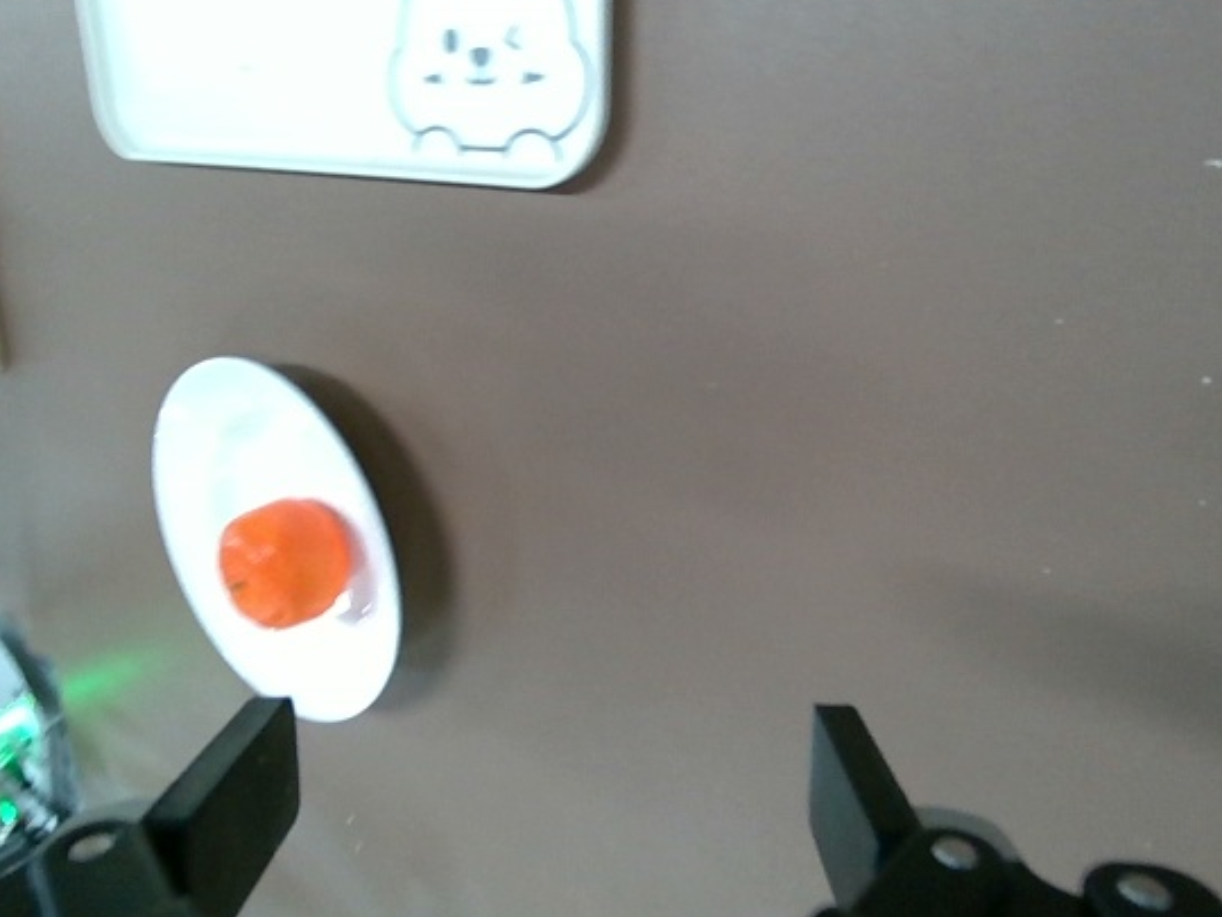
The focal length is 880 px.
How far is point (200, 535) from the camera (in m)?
0.58
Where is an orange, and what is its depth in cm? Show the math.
Position in the image: (288, 549)
Endpoints: (226, 589), (348, 534)
Size in the image = √((348 − 226)² + (589 − 534)²) = 134 px
Physical size ≈ 7.1 cm
Depth = focal length × physical size ÷ size in the image = 880 × 7.1 ÷ 134 = 46.6 cm
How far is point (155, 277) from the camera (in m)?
0.57
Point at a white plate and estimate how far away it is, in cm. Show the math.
Position in the image: (243, 440)
Endpoints: (195, 365), (357, 712)
Size in the image = √((357 − 195)² + (712 − 365)²) = 383 px
Physical size ≈ 22.0 cm
Depth = focal length × physical size ÷ size in the image = 880 × 22.0 ÷ 383 = 50.5 cm
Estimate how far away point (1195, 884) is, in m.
0.10
